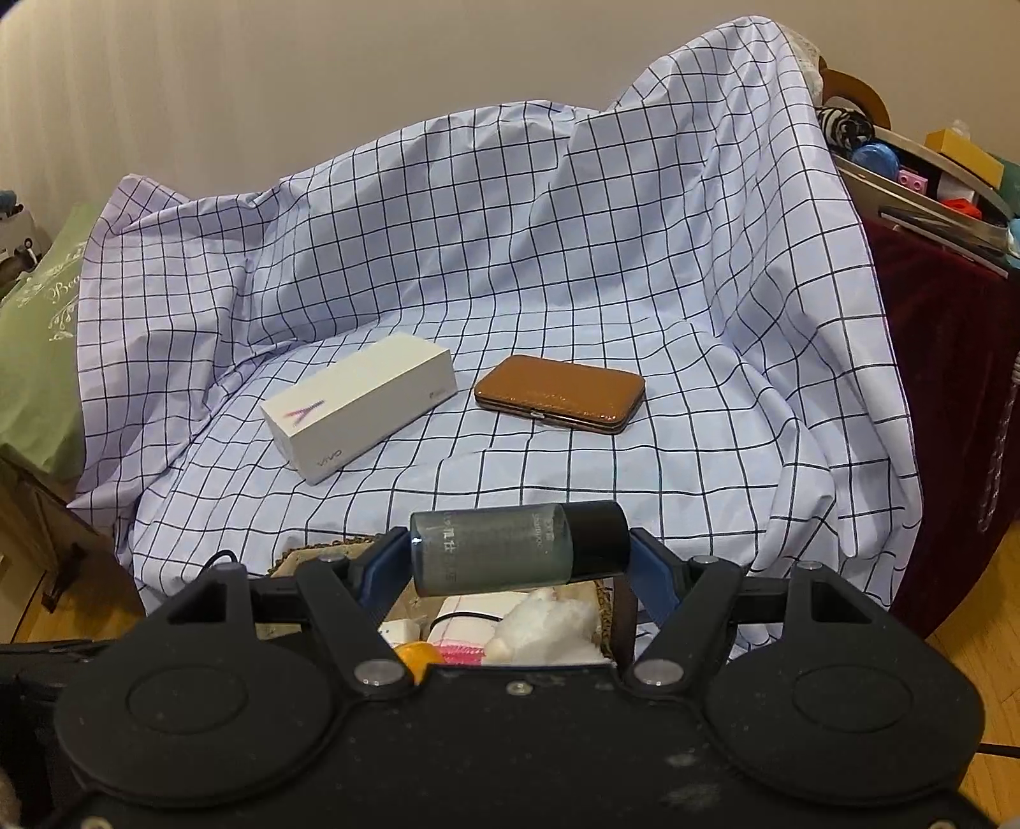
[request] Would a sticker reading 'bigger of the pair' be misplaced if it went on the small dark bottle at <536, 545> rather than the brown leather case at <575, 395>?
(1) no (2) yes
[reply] 2
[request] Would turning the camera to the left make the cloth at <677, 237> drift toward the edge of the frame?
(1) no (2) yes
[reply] 2
